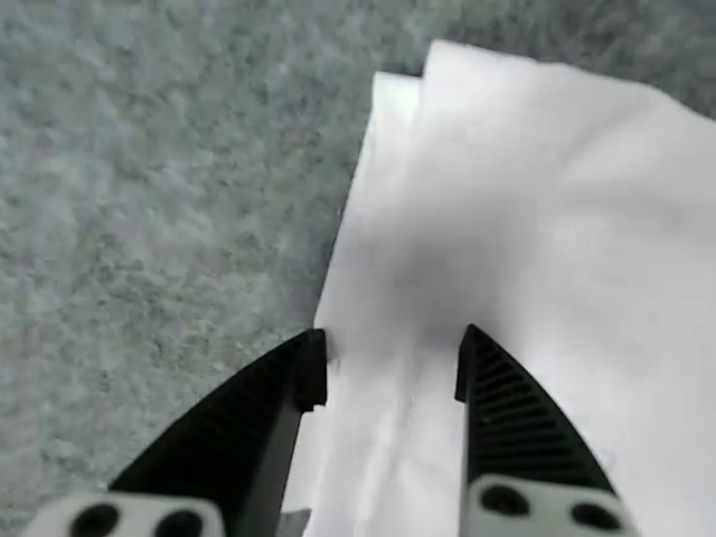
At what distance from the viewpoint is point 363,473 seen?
14.8 cm

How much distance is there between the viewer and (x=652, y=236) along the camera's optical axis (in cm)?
11.7

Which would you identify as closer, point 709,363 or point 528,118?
point 528,118

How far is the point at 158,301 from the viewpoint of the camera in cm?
12.0

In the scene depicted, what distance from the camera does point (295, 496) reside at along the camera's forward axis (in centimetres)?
15.2

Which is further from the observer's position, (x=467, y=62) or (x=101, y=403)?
(x=101, y=403)

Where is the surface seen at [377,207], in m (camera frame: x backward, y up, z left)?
(-0.113, 0.012, -0.007)

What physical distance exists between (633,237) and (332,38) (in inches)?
3.16

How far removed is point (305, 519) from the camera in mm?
158

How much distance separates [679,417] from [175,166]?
147 mm

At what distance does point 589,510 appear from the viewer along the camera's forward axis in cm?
7.2

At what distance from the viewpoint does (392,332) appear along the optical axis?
12.8 cm

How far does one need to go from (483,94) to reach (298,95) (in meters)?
0.04

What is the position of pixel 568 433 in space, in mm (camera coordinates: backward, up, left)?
(-87, -29, -38)

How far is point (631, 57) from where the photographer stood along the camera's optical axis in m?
0.10

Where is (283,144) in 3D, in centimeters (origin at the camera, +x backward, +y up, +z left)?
(-10.6, 2.5, 1.3)

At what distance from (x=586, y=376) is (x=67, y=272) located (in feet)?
0.43

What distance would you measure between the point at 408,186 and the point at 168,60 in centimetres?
5.4

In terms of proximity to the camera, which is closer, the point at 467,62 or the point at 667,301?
the point at 467,62

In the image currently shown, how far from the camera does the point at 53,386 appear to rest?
0.429 ft

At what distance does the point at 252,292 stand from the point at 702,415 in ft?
0.42
